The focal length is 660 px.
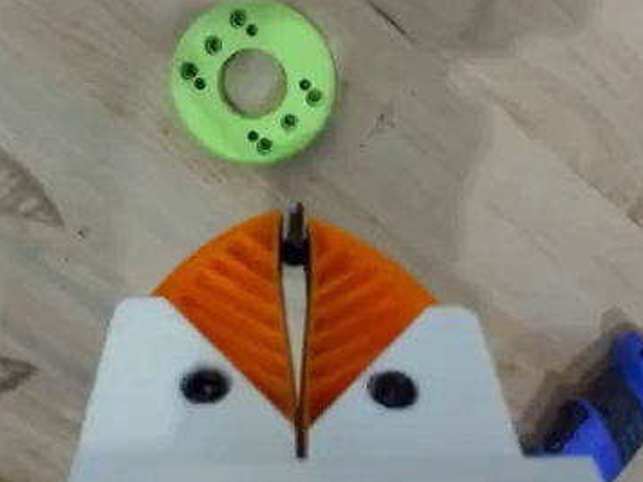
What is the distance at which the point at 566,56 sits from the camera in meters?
0.367

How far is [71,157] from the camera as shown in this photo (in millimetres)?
377

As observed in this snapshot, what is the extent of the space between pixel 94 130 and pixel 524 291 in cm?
27.4

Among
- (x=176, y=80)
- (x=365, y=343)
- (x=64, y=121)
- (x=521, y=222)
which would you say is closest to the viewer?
(x=365, y=343)

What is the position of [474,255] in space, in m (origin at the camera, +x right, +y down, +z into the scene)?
(0.091, 0.008, 0.404)

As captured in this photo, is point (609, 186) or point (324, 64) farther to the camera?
point (609, 186)

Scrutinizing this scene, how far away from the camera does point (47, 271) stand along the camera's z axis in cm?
40.0

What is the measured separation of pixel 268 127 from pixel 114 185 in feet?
0.333

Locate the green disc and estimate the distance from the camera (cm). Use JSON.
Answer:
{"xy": [250, 82], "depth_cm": 36.4}

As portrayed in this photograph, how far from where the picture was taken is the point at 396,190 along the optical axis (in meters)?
0.390

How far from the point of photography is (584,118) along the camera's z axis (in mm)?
379

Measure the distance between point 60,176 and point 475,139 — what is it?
243mm

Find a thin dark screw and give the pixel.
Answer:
(295, 230)

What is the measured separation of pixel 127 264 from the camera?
400 mm

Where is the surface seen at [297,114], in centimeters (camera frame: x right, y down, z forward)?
(-1.4, -6.9, 35.5)

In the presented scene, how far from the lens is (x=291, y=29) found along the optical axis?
34.0 centimetres

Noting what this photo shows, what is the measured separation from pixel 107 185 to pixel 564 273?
10.98 inches

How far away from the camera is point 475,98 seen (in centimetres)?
37.3

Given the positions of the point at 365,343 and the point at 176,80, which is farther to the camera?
the point at 176,80
